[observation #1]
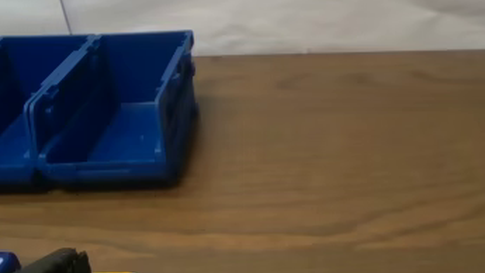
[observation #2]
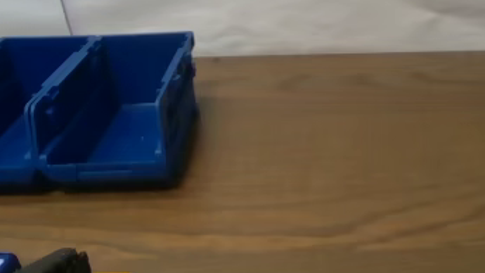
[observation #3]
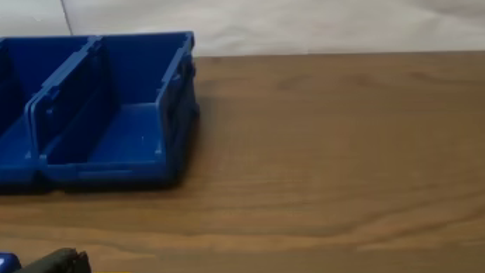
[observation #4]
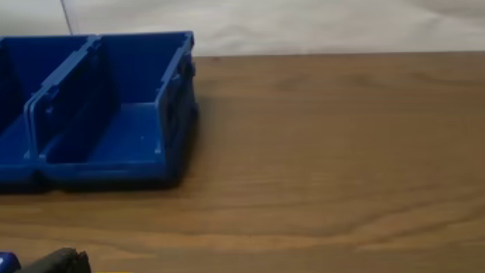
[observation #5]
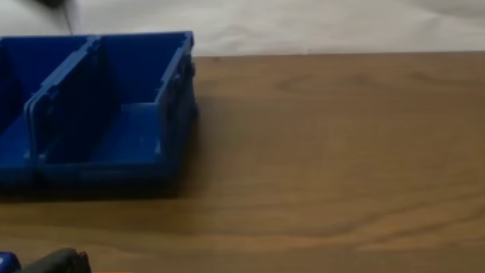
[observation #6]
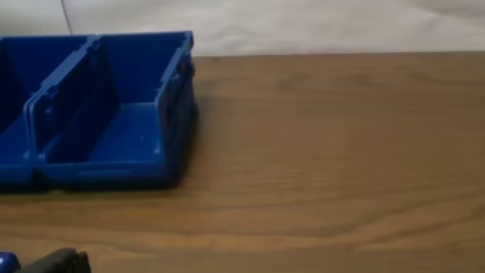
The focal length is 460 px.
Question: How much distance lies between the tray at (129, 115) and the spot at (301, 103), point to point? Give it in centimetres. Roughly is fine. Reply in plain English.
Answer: They're about 18 cm apart.

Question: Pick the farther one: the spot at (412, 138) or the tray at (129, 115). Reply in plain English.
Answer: The tray at (129, 115) is more distant.

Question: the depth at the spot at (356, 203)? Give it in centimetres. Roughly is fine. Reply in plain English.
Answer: Close to 36 cm.

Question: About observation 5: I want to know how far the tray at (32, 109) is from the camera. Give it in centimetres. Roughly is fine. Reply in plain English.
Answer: Looks like 36 cm.

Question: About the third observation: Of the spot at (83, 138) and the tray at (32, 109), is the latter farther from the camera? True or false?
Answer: False.

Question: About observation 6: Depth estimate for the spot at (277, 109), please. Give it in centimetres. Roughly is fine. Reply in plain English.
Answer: Around 50 cm.

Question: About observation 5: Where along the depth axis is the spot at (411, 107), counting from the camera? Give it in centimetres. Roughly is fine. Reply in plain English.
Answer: Approximately 48 cm.

